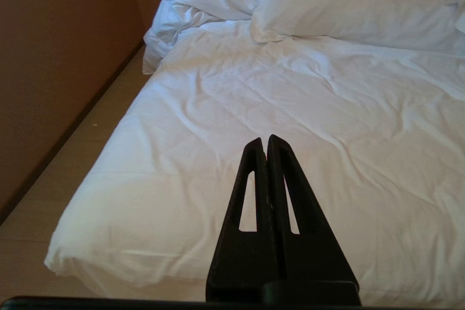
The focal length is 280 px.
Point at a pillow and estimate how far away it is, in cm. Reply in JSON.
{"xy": [401, 24], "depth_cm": 87.2}
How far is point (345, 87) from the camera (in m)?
0.755
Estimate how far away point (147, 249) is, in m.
0.467
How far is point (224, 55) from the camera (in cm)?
91.2
